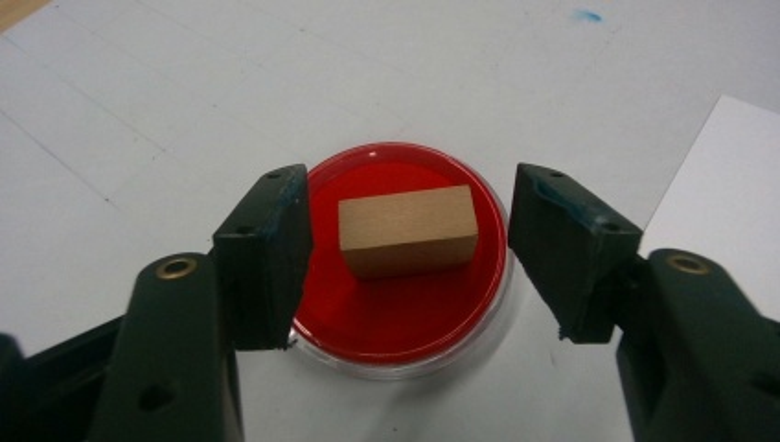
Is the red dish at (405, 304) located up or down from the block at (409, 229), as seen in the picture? Down
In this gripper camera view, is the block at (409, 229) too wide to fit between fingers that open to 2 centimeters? Yes
